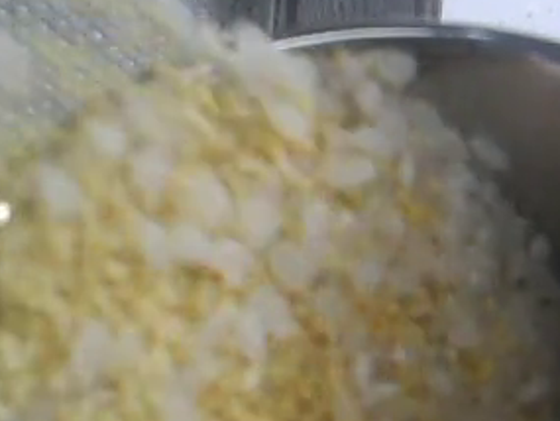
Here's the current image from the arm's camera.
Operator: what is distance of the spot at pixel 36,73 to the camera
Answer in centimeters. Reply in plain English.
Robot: The range from the camera to the spot at pixel 36,73 is 17.7 cm.
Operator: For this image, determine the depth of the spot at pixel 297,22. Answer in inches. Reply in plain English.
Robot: The z-distance from the camera to the spot at pixel 297,22 is 8.2 in.
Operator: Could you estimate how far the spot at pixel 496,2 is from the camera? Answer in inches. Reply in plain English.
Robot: Looking through the camera, the spot at pixel 496,2 is about 12.5 in away.
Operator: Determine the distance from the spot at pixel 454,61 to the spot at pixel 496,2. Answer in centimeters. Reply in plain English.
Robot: From the spot at pixel 454,61 to the spot at pixel 496,2 it is 22.7 cm.
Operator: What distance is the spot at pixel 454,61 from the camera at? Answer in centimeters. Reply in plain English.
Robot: The spot at pixel 454,61 appears at a camera distance of 10.3 cm.
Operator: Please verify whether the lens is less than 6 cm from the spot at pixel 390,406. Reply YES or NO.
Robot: NO
